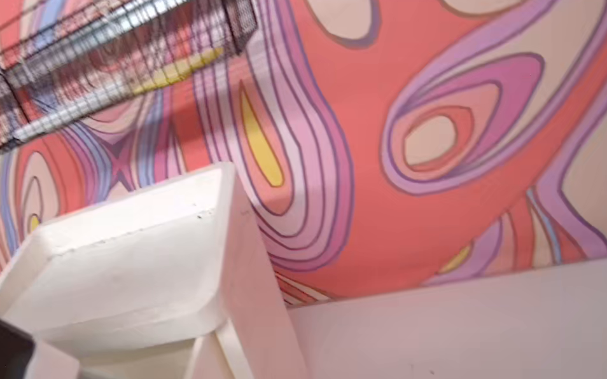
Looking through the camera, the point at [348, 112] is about 61.2 cm away.
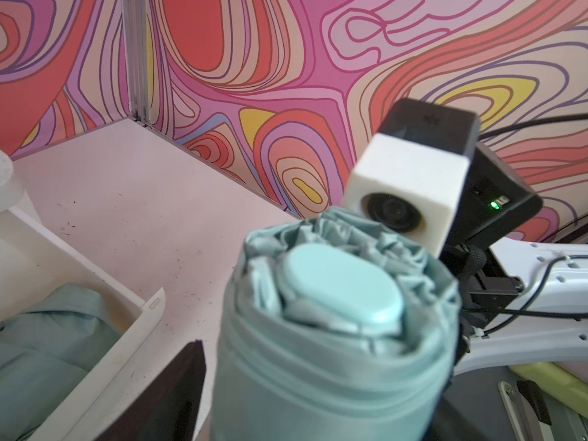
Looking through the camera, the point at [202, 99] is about 61.8 cm away.
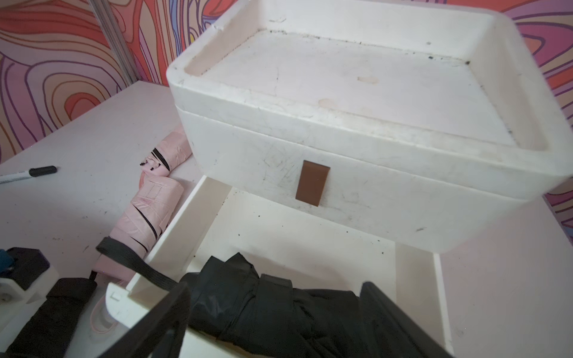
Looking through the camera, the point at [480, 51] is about 19.8 cm away.
